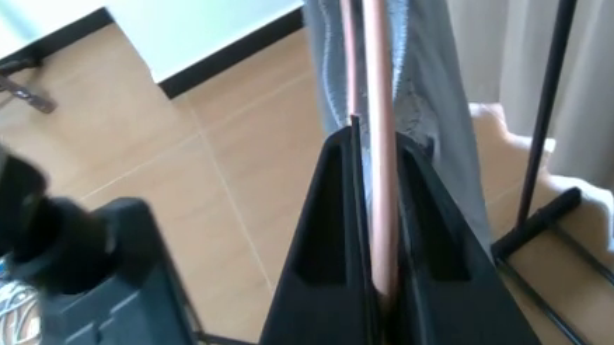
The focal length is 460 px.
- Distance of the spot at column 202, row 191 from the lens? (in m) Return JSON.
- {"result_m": 1.70}
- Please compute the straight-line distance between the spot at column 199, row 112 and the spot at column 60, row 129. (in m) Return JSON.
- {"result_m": 0.71}
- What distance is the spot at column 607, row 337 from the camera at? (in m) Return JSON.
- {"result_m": 0.98}
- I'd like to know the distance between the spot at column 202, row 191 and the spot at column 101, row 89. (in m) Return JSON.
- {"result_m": 0.97}
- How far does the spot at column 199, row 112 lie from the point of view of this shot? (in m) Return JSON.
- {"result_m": 1.95}
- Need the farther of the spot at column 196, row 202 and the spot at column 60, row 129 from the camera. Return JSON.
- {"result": "spot at column 60, row 129"}
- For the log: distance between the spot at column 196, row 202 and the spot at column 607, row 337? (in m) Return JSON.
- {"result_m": 1.30}
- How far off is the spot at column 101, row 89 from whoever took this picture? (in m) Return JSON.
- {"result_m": 2.27}
